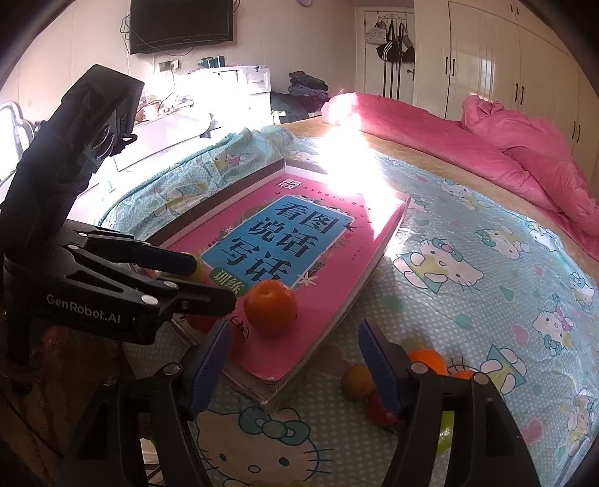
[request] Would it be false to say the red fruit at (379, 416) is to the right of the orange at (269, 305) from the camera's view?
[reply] No.
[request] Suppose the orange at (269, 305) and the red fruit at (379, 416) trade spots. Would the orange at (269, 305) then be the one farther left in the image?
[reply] No.
